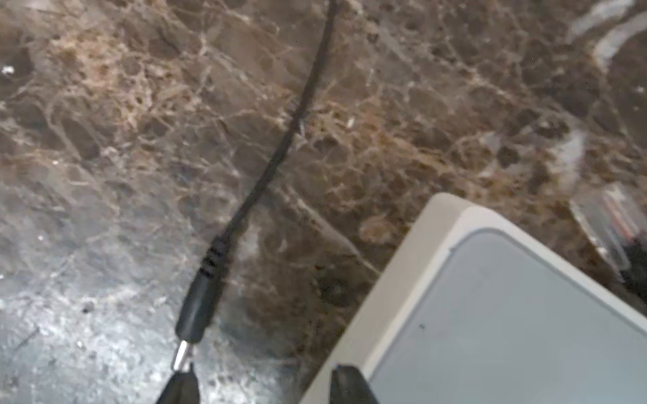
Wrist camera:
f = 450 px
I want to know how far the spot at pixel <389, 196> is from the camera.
Approx. 12.6 cm
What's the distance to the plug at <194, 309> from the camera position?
Approx. 12.6 cm
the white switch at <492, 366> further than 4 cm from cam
Yes
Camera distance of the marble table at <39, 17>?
Approx. 11.1 cm
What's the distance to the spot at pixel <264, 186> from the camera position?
Approx. 12.1 cm
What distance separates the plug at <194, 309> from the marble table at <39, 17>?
Approx. 8.8 cm
